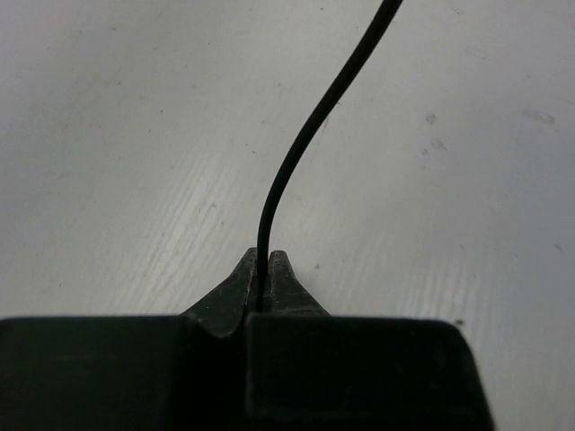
Prompt: checking depth order, the spot at pixel column 538, row 126 or the table at column 109, row 135 nearer the camera?
Response: the spot at pixel column 538, row 126

Prompt: What's the as-the-crow-flies distance from the spot at pixel column 325, row 198 to the spot at pixel column 505, row 347? A rough figure will do.
Response: 0.10 meters

Prompt: i need the depth for the spot at pixel column 272, row 95
A rough figure will do.
Response: 0.20 meters

Prompt: the camera and the spot at pixel column 88, row 227 less than 0.4 meters apart?
Response: yes

Prompt: Of the spot at pixel column 505, row 347 and the spot at pixel column 457, row 154, which lies nearer to the camera?
Response: the spot at pixel column 505, row 347

Prompt: the camera and the spot at pixel column 325, row 198 less than 0.2 meters apart?
Response: yes

Prompt: How far is it from the table at column 109, row 135 over to the spot at pixel column 272, row 95? A rough figure will do.
Response: 0.09 meters

